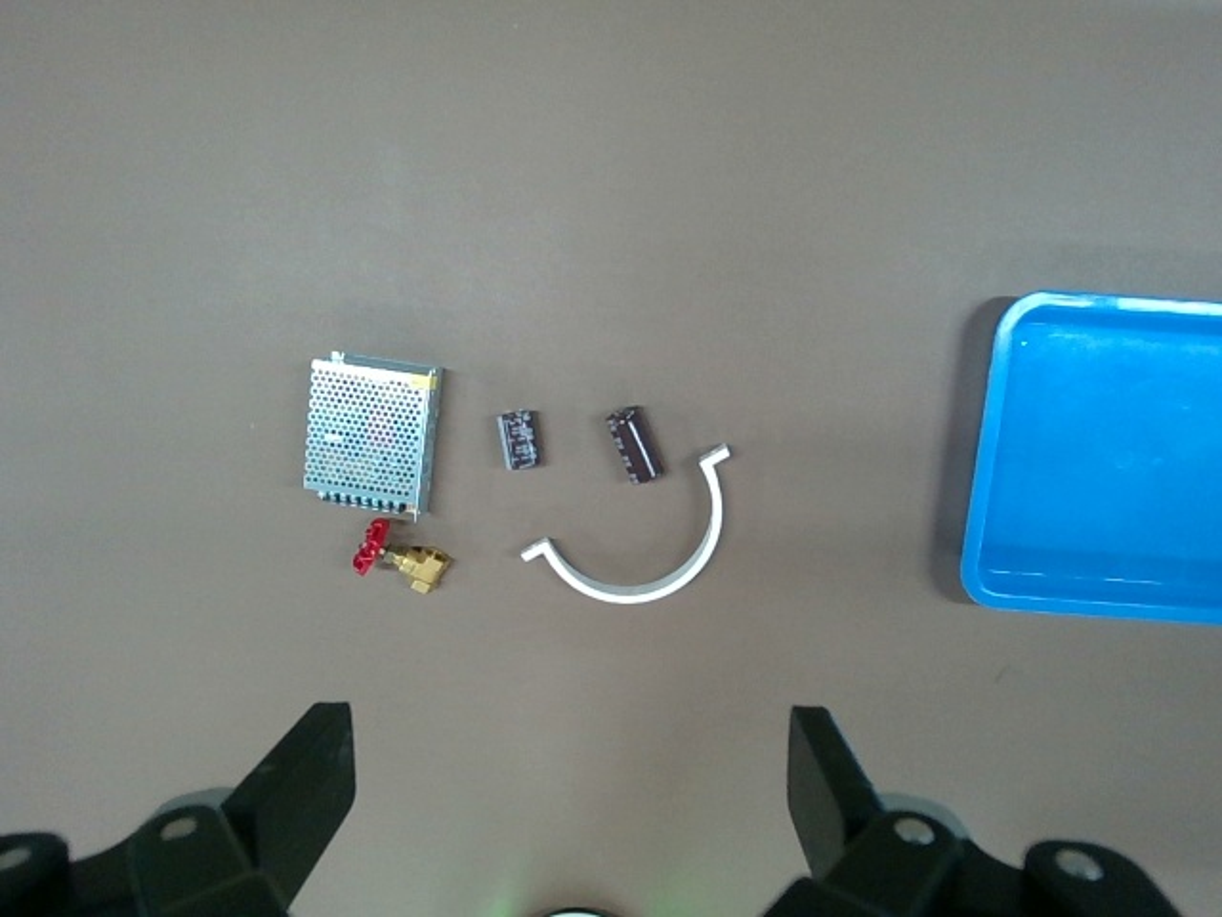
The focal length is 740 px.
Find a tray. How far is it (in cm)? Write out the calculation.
Pixel: (1096, 488)
Edges: (1089, 613), (1111, 297)
Size in pixels = sqrt((1111 - 1089)^2 + (613 - 297)^2) = 317 px
Physical size ≈ 26.2 cm
Depth = focal length * physical size / size in pixels = 740 * 26.2 / 317 = 61.2 cm
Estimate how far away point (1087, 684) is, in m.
0.663
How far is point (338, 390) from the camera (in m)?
0.608
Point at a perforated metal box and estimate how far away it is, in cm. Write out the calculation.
Pixel: (371, 428)
Edges: (361, 507), (378, 360)
Size in pixels = sqrt((378 - 361)^2 + (507 - 360)^2) = 148 px
Physical size ≈ 12.4 cm
Depth = focal length * physical size / size in pixels = 740 * 12.4 / 148 = 62.0 cm
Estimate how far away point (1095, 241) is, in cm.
59.9
